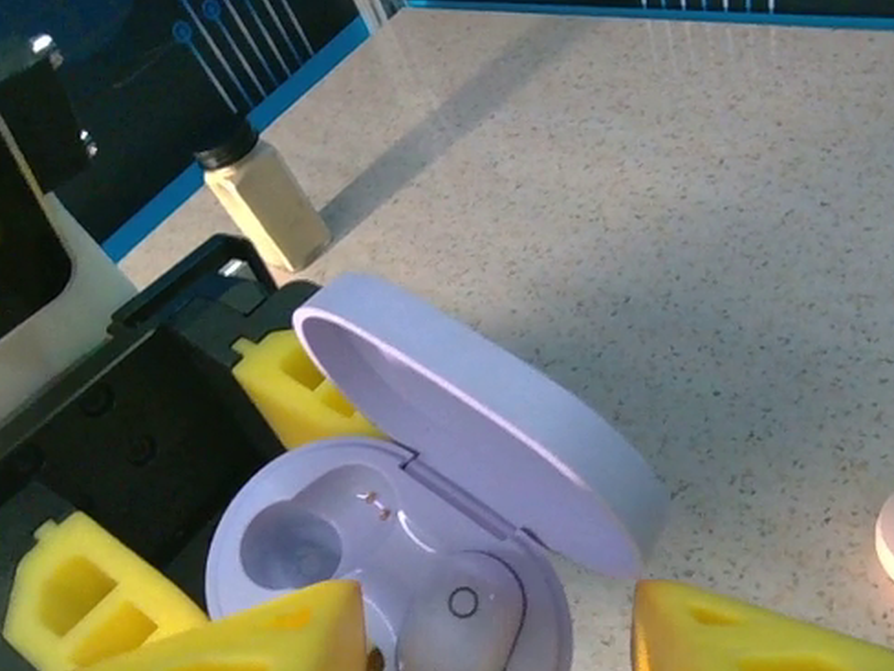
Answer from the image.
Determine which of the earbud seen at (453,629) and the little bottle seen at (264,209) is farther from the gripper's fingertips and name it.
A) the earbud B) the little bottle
B)
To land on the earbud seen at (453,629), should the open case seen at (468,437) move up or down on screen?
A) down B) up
A)
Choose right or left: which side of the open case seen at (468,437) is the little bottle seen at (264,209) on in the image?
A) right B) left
B)
